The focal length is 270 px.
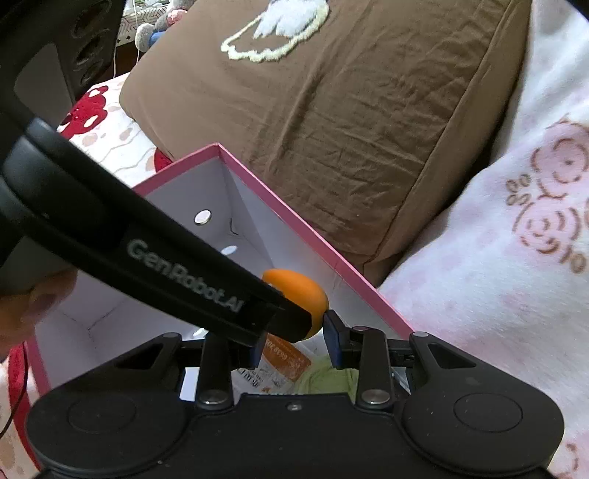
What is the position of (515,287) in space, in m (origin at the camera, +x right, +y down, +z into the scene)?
(0.103, 0.015, 0.096)

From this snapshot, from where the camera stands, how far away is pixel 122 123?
392mm

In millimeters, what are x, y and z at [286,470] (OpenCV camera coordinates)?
(-1, 38, 38)

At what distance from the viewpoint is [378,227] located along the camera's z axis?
0.557ft

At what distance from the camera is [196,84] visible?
24.6 centimetres

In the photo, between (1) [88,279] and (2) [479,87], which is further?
(1) [88,279]

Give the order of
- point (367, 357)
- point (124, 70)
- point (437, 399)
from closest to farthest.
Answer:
point (437, 399) → point (367, 357) → point (124, 70)

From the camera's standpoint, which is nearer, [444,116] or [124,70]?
[444,116]

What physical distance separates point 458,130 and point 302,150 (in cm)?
9.8

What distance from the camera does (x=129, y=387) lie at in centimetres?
5.4

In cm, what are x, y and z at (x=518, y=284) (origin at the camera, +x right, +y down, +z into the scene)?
(10.4, 1.3, 9.4)

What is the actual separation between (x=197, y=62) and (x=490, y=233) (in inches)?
13.11

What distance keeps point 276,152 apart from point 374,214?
7.9 cm

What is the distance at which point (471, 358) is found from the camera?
6.8 centimetres

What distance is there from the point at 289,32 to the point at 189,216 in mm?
173

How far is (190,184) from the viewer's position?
198 millimetres

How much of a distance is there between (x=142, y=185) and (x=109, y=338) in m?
0.15

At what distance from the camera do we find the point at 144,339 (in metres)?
0.21

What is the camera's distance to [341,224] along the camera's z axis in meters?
0.17

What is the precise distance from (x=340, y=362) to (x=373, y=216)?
0.334 feet

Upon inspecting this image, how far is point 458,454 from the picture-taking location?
3.4 centimetres

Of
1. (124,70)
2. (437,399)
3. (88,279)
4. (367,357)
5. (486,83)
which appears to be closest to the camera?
(437,399)

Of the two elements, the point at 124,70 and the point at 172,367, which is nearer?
the point at 172,367
